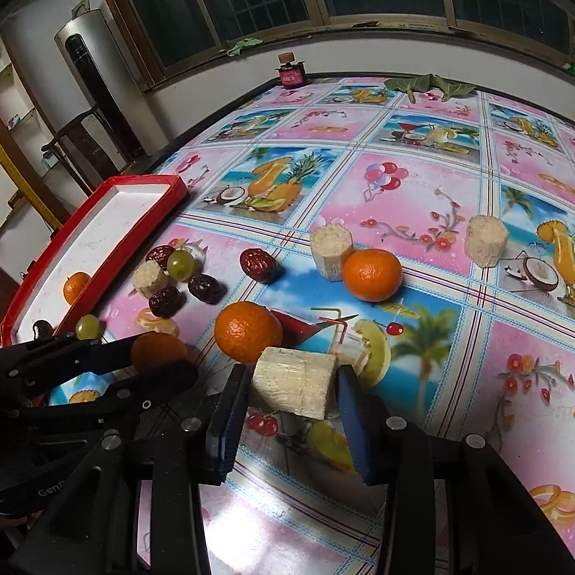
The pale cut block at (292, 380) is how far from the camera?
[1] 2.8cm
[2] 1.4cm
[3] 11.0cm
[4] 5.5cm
[3] 11.0cm
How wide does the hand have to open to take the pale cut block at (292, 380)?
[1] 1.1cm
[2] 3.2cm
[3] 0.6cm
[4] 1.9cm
[2] 3.2cm
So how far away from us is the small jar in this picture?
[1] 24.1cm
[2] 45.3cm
[2] 45.3cm
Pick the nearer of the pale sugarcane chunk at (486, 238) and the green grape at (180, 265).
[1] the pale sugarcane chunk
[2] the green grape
[1] the pale sugarcane chunk
